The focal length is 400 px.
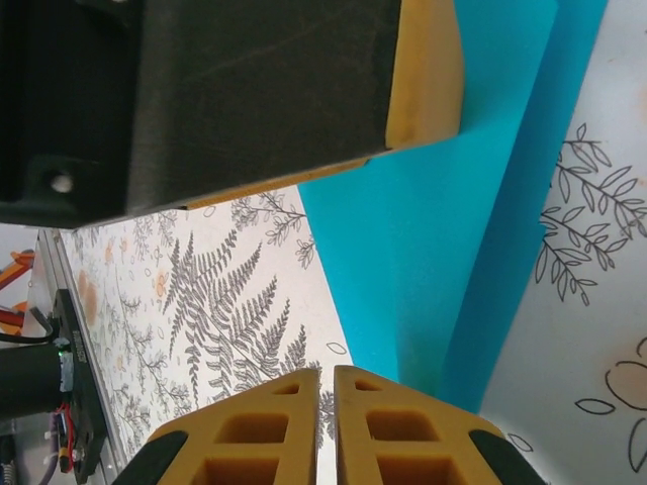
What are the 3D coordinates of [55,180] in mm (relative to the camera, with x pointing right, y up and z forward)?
(-34, 8, 49)

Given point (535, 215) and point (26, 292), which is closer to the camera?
point (535, 215)

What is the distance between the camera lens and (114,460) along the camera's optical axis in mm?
301

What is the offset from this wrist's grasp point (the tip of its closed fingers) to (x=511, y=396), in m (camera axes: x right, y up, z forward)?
(0.045, -0.003, 0.002)

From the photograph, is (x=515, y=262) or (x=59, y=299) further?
(x=59, y=299)

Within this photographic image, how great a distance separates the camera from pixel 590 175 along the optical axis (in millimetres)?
86

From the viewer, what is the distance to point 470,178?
0.102 m

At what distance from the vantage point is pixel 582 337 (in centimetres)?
8.6

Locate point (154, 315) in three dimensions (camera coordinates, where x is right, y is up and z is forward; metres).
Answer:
(-0.110, -0.048, 0.257)

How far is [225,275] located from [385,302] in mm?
99

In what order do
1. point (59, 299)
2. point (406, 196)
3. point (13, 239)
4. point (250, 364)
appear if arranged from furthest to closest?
point (13, 239), point (59, 299), point (250, 364), point (406, 196)

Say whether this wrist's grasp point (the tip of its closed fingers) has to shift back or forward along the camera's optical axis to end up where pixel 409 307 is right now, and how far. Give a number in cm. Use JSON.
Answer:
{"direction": "forward", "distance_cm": 2.1}

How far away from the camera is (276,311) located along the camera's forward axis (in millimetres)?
164

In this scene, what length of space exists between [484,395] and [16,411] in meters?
0.402

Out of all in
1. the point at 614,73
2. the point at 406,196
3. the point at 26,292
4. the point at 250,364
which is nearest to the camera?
the point at 614,73

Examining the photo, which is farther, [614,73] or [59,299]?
[59,299]

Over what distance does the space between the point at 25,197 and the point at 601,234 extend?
0.102m

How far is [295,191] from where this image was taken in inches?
6.25

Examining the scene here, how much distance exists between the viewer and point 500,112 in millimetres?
96

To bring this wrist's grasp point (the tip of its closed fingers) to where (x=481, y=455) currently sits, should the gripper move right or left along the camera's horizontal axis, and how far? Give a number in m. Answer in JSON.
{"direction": "right", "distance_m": 0.022}

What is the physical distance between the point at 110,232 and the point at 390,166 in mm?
293

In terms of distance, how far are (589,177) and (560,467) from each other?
0.064 m

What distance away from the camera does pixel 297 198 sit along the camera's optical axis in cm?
15.8

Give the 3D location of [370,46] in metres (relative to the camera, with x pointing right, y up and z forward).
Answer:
(0.007, 0.028, 0.056)

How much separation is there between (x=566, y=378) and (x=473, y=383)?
2.2 centimetres

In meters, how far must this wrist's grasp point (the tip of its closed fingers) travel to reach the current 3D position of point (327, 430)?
0.056

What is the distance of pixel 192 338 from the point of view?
217mm
